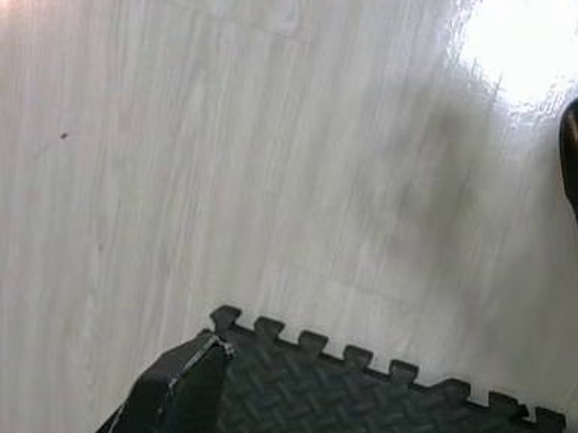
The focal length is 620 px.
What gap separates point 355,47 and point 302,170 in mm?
138

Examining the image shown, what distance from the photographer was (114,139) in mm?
737

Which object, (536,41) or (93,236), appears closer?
(536,41)

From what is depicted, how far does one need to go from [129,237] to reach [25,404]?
31.9 centimetres

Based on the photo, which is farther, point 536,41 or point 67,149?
point 67,149

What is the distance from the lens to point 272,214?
27.22 inches

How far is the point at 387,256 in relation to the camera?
65.8cm

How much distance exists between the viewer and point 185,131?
2.314 feet

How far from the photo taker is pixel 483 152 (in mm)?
608

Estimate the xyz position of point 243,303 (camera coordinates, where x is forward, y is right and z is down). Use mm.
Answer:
(732, -52, 102)

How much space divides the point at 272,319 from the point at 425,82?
0.318m

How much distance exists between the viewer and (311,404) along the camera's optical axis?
0.724 m

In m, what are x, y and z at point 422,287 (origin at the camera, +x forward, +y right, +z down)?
(0.651, 0.144, 0.076)

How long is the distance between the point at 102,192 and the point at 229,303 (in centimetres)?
19.7

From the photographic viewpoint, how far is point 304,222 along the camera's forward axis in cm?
68.1

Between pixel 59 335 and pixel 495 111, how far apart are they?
1.983 ft

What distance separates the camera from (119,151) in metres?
0.738

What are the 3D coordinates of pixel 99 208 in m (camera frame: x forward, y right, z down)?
(0.765, -0.221, -0.008)

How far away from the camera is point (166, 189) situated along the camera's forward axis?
0.729 metres

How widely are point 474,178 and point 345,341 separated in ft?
0.772
